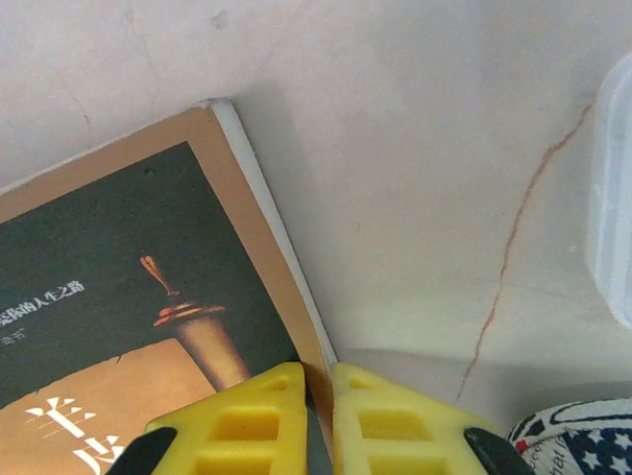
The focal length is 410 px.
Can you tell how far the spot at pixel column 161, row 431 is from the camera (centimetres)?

6.3 centimetres

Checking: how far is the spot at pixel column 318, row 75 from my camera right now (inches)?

2.9 inches

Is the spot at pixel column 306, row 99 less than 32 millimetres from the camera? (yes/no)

no

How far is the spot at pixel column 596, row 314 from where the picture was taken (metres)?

0.077 metres

